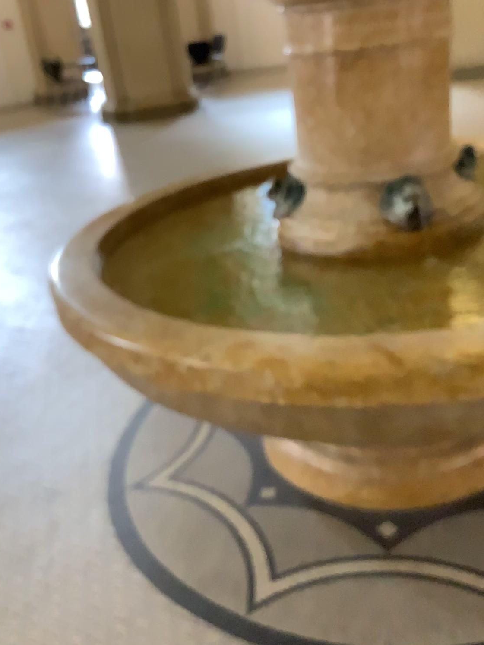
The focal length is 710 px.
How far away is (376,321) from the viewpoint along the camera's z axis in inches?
71.0

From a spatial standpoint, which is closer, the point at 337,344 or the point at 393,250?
the point at 337,344

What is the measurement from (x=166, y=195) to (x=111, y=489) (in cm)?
110

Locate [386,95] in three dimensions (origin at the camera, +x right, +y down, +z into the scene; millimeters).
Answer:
(376, -591, 1822)

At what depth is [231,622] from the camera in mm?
1804

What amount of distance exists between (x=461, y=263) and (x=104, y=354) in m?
1.01

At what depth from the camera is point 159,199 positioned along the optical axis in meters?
2.67

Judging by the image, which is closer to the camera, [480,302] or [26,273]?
[480,302]

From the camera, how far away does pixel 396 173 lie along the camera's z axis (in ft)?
6.25

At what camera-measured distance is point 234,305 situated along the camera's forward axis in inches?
83.9

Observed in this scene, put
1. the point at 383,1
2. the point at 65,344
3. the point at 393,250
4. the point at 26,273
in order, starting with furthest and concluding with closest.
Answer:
1. the point at 26,273
2. the point at 65,344
3. the point at 393,250
4. the point at 383,1

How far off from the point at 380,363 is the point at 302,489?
3.33 feet

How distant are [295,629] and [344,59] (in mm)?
1445

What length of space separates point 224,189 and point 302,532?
143cm

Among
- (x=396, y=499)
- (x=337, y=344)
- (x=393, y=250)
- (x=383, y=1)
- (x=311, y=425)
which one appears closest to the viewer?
(x=337, y=344)

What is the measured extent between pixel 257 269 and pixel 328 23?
785 millimetres

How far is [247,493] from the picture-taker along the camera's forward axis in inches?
89.4

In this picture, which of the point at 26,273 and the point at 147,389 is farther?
the point at 26,273

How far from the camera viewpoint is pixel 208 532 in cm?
213

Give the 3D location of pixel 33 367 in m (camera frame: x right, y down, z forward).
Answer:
(-0.98, 0.21, 3.34)

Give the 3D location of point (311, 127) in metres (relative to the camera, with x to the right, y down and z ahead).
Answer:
(0.19, -0.54, 1.93)

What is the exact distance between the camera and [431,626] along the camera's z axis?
5.59ft

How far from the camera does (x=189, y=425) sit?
269 centimetres
